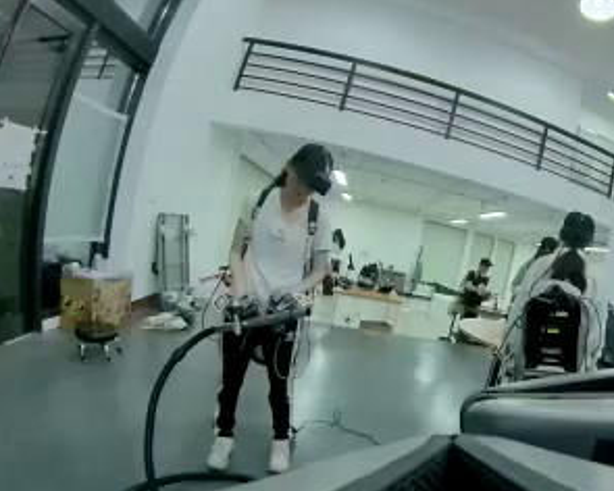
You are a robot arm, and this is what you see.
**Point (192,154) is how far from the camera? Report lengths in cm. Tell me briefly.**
Looking through the camera, point (192,154) is about 416.1 centimeters away.

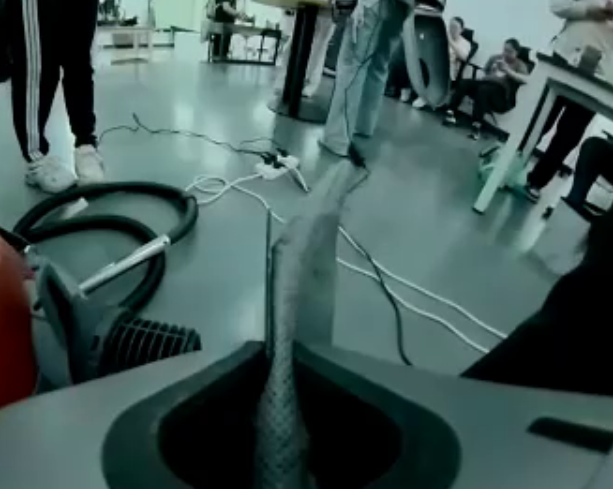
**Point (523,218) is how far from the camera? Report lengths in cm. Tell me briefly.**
Looking through the camera, point (523,218) is about 141.6 centimeters away.

